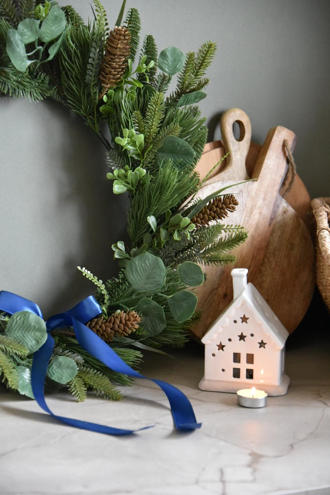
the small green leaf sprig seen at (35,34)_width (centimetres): 6.1
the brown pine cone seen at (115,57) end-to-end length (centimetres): 8.9
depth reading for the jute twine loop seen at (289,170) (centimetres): 113.9
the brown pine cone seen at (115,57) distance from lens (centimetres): 91.7
